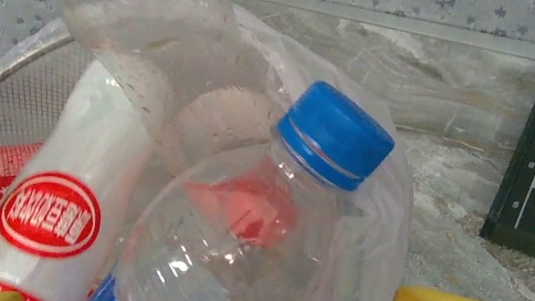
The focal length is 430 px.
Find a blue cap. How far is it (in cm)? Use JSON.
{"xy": [327, 131], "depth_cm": 11.4}
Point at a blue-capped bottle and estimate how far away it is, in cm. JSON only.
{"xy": [207, 286], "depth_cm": 12.5}
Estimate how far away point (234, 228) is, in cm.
12.5
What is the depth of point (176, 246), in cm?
13.2
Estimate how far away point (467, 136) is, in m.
0.427
